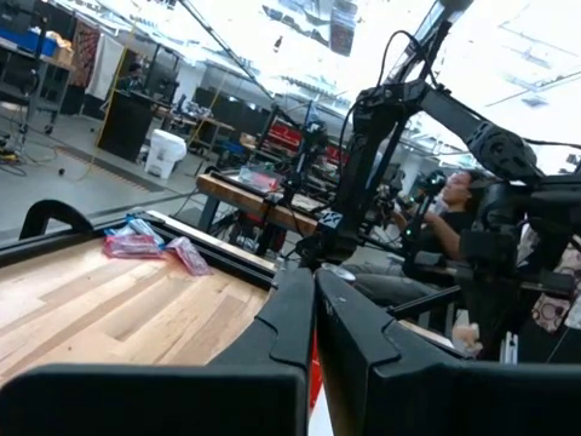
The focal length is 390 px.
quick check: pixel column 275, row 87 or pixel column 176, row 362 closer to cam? Pixel column 176, row 362.
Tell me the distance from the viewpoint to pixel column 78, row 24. 4.8 m.
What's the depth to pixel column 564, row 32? 3.6 m.
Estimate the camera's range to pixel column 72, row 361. 0.4 m.
